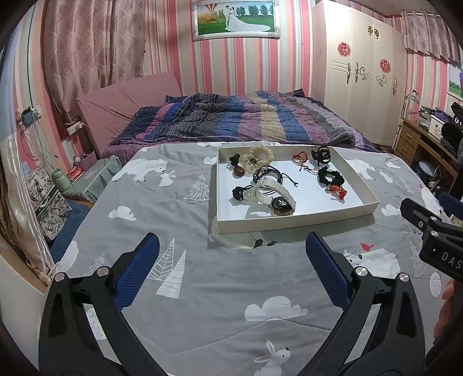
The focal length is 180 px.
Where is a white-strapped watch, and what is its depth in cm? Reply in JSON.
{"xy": [283, 205], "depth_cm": 31.1}
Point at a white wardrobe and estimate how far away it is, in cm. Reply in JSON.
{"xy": [359, 76], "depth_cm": 164.2}
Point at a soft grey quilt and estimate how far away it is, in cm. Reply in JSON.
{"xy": [219, 304], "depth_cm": 19.2}
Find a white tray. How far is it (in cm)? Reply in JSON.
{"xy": [317, 205], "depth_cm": 32.4}
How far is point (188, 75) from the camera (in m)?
2.509
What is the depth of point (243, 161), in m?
0.422
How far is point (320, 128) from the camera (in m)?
1.176
